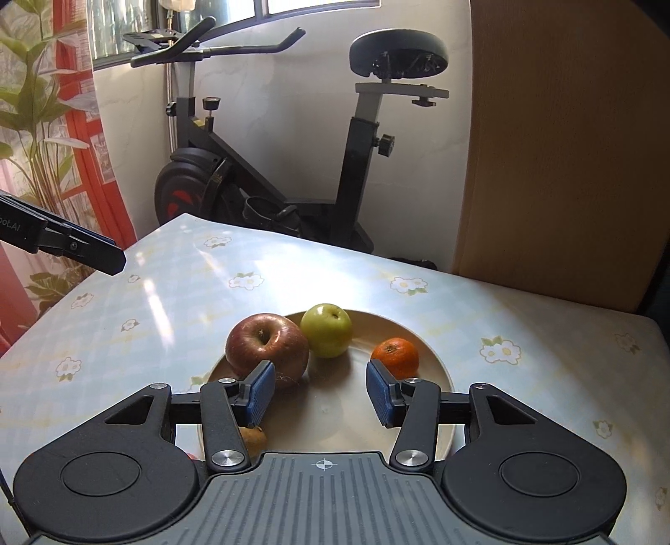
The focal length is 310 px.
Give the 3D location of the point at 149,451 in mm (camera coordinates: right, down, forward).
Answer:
(-36, 34, 53)

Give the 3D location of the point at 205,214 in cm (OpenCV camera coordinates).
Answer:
(-36.3, -25.3, 92.8)

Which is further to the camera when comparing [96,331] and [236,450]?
[96,331]

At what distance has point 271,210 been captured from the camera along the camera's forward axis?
726 millimetres

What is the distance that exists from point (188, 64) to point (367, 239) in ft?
2.50

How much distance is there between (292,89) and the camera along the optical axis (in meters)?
0.90

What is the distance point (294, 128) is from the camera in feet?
3.25

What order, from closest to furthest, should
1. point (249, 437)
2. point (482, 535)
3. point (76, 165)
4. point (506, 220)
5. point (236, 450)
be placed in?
point (482, 535), point (236, 450), point (249, 437), point (506, 220), point (76, 165)

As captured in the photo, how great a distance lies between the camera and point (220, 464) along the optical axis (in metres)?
0.05

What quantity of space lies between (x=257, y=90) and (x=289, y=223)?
0.66 m

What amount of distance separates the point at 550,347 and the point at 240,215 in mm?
891

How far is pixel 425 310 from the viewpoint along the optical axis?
0.32 meters

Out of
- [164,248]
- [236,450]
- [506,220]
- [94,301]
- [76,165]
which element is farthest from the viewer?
[76,165]

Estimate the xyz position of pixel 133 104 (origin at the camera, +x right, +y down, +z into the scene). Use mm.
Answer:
(-744, -757, 915)

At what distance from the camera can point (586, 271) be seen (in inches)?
11.78

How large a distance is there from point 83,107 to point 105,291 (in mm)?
573

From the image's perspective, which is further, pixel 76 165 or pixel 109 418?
pixel 76 165

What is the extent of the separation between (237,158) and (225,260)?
537mm

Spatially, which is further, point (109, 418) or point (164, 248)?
point (164, 248)

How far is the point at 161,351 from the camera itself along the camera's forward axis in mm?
302

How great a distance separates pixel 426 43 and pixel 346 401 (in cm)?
58.4

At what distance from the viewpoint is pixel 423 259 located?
3.512 feet

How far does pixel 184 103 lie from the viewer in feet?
2.52
